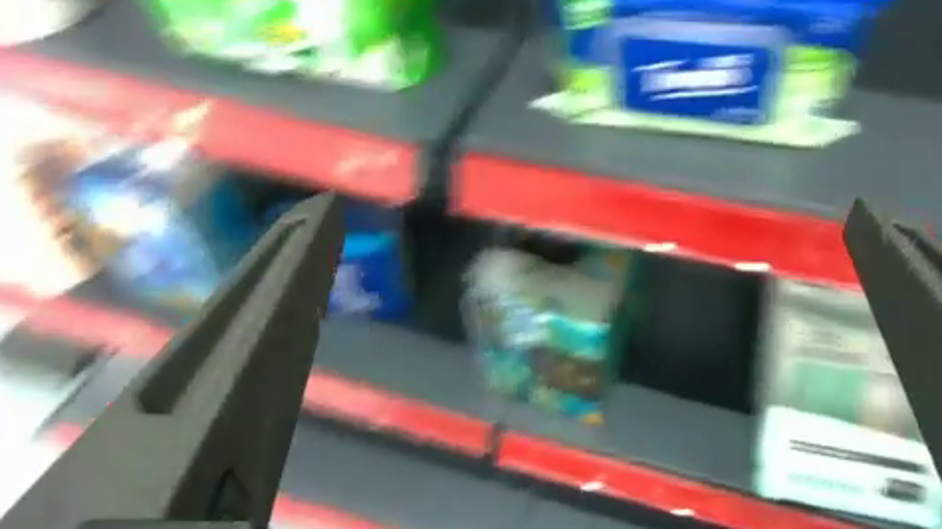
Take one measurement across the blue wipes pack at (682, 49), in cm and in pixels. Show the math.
Real span ≈ 17.8 cm
Opposite edges: (557, 43), (854, 59)
Span in pixels = √((854 − 557)² + (59 − 43)²) = 297 px
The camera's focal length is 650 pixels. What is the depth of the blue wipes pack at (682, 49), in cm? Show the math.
Depth = focal length × real span / span in pixels = 650 × 17.8 / 297 = 39.0 cm
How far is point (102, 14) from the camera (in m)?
0.588
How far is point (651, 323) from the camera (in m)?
0.834
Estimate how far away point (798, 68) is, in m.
0.382
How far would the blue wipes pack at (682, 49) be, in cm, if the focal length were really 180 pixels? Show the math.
Depth = focal length × real span / span in pixels = 180 × 17.8 / 297 = 10.8 cm
